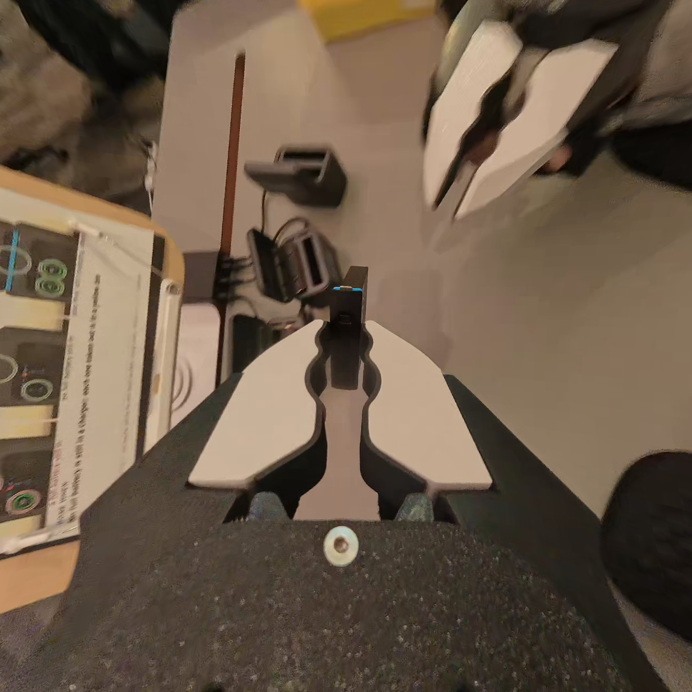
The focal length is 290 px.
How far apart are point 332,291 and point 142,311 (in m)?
0.25

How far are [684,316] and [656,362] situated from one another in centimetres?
4.1

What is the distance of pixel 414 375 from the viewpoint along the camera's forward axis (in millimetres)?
94

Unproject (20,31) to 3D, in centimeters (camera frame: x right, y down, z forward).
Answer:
(-283.4, -274.0, 253.0)

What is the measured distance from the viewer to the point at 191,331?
418mm

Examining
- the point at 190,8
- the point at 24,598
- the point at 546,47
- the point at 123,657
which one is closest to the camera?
the point at 123,657

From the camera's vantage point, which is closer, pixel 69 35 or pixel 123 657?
pixel 123 657

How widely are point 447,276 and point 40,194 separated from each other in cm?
37.2

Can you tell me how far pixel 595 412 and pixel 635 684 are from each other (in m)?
0.27

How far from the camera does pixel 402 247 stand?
32.2 centimetres

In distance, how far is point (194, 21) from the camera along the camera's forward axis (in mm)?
508

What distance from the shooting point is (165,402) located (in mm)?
280

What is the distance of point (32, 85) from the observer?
91.15 inches

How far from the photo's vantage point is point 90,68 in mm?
1395

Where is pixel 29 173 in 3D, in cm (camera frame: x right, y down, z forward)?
(-234.9, -128.2, 215.4)

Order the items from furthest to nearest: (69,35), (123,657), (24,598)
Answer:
(69,35) → (24,598) → (123,657)

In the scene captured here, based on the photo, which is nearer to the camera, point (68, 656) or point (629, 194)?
point (68, 656)

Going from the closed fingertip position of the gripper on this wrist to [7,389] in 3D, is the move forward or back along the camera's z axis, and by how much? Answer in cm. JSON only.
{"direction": "forward", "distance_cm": 8.1}

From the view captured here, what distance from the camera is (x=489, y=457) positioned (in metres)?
0.07

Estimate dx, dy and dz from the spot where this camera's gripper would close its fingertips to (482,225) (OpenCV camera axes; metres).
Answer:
(0.139, -0.112, 0.150)

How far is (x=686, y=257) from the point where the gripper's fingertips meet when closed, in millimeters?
296

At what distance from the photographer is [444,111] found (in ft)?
0.50

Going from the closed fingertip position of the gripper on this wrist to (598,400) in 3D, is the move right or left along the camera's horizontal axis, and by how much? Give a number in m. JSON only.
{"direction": "right", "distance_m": 0.213}

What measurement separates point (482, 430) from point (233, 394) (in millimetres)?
70

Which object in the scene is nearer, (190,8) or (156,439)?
(156,439)

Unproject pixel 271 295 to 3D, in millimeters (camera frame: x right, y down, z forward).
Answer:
(-73, -50, 283)

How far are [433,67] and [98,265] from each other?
415mm
